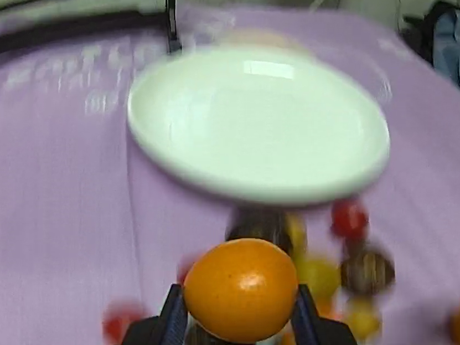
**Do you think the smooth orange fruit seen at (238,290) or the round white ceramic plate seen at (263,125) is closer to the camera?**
smooth orange fruit

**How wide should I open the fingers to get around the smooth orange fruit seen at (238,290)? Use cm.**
3.6

